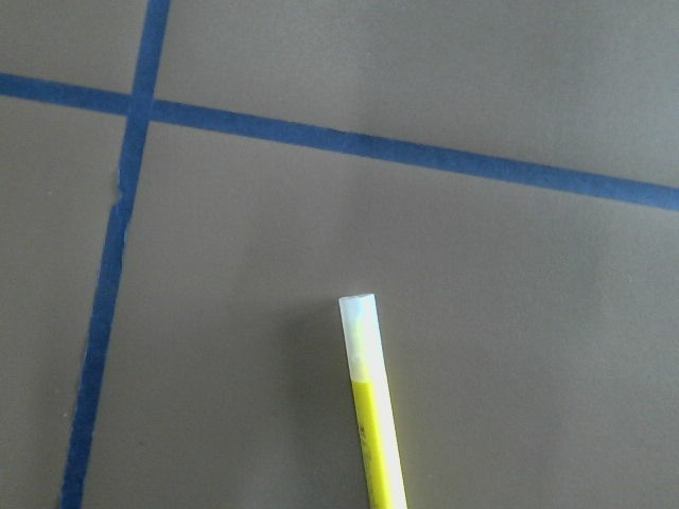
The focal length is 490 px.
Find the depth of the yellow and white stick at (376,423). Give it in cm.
21.0
